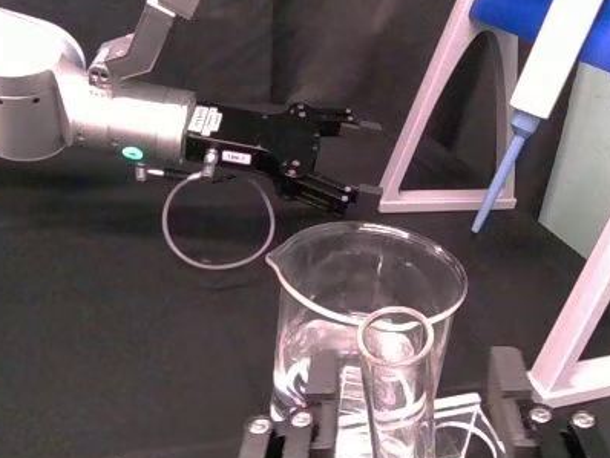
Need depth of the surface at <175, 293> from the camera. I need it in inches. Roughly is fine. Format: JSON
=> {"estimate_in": 18}
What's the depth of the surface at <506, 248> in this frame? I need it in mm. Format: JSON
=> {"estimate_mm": 586}
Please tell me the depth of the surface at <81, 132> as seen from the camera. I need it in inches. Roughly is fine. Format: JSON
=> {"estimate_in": 17}
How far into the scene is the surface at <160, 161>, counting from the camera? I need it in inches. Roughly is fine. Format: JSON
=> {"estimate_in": 18}
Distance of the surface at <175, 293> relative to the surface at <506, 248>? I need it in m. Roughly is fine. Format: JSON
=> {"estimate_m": 0.32}
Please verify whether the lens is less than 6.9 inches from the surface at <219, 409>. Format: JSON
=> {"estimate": false}
